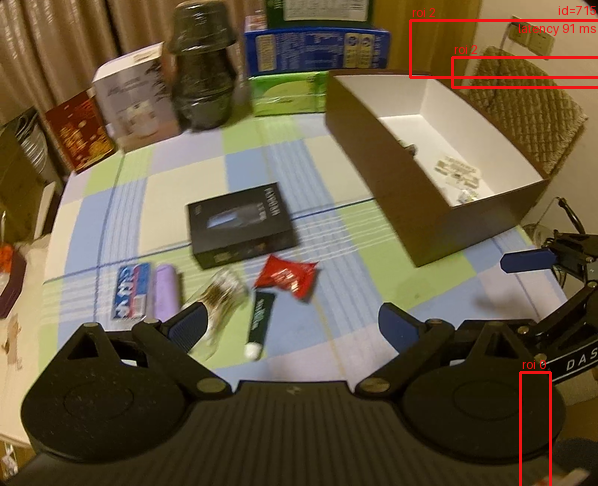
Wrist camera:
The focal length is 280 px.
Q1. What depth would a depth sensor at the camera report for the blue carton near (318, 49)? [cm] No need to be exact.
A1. The blue carton near (318, 49) has a depth from the camera of 43 cm.

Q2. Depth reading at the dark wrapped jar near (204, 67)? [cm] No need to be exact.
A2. The dark wrapped jar near (204, 67) appears at a camera distance of 41 cm.

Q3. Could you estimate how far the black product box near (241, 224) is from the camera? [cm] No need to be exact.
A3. The photo places the black product box near (241, 224) at a depth of 33 cm.

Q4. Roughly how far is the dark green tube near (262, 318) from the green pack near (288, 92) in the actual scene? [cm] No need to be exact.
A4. The segment joining the dark green tube near (262, 318) and the green pack near (288, 92) has a length of 43 cm.

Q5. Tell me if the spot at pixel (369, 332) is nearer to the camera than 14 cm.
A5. No

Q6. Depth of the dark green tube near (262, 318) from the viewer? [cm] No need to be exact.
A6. The camera sees the dark green tube near (262, 318) at a depth of 30 cm.

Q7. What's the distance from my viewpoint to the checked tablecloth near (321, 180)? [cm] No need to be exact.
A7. From the lens, the checked tablecloth near (321, 180) is about 43 cm away.

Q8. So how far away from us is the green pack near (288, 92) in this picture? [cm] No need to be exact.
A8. The distance from the camera to the green pack near (288, 92) is 50 cm.

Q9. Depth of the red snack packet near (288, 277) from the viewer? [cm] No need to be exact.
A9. The red snack packet near (288, 277) is at a depth of 31 cm.

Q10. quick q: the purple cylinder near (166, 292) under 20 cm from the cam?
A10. No

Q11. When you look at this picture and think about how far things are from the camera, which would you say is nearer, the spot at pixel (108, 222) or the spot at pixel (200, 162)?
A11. For the spot at pixel (108, 222) versus the spot at pixel (200, 162), closer to the camera is the spot at pixel (108, 222).

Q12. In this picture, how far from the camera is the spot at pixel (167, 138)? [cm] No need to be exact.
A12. The distance from the camera to the spot at pixel (167, 138) comes out to 51 cm.

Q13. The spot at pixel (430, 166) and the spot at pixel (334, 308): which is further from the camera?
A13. Looking at the spot at pixel (430, 166) and the spot at pixel (334, 308), the one further back is the spot at pixel (430, 166).

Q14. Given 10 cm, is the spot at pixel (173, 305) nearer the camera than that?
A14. No

